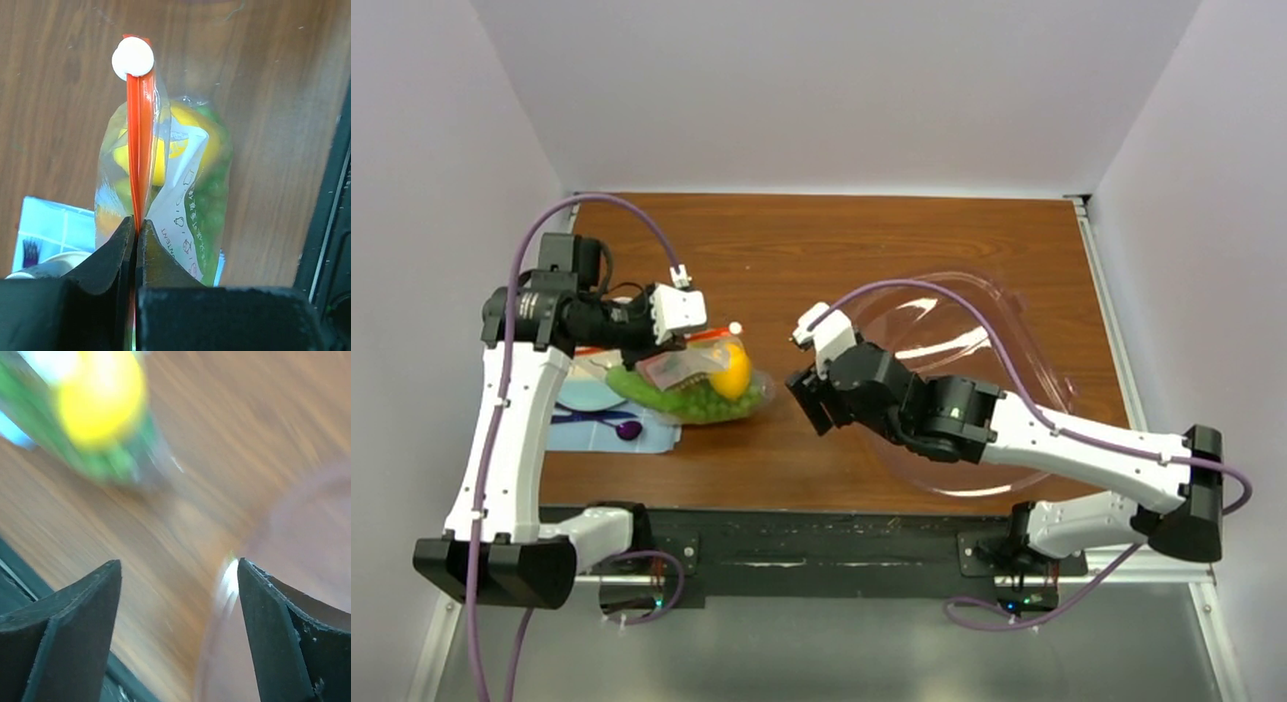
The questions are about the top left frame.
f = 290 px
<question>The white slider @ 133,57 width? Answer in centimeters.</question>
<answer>1.7 cm</answer>
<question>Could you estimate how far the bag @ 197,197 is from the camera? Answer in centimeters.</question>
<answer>19.2 cm</answer>
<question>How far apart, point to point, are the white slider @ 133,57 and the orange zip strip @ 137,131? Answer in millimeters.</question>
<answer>30 mm</answer>
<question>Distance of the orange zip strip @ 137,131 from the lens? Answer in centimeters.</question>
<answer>12.0 cm</answer>
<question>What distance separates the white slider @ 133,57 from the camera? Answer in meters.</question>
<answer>0.116 m</answer>
